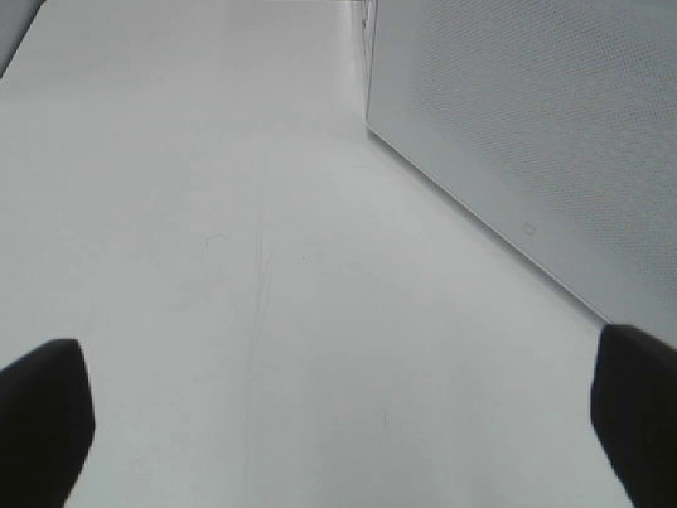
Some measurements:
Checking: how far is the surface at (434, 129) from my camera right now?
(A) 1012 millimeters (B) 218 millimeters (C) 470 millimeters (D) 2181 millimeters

C

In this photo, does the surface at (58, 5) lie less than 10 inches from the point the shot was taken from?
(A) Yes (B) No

B

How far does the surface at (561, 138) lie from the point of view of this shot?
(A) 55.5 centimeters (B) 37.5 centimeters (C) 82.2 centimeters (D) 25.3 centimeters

B

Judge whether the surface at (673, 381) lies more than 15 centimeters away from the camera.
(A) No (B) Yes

A

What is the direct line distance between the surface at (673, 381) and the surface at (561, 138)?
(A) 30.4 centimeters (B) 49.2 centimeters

A

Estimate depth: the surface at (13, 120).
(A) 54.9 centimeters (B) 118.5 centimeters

A

